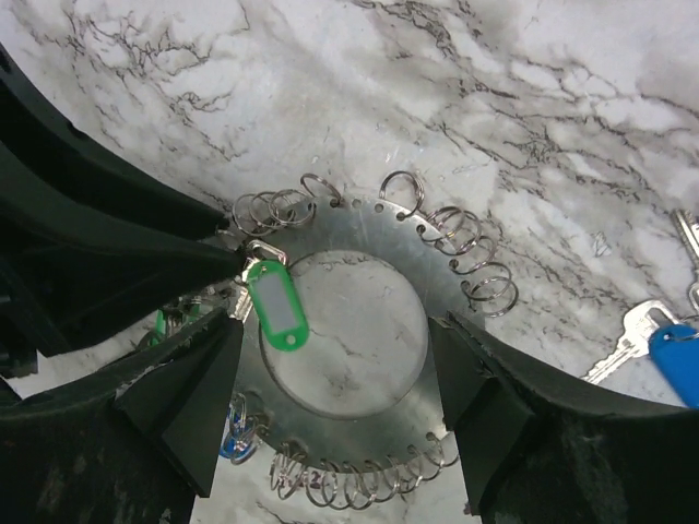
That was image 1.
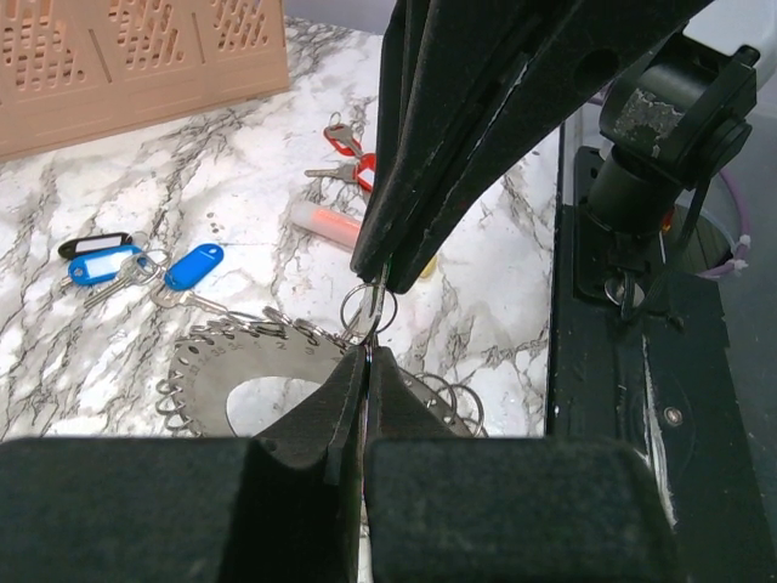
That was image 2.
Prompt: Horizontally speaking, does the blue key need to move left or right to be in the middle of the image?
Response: right

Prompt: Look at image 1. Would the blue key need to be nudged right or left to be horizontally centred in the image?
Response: left

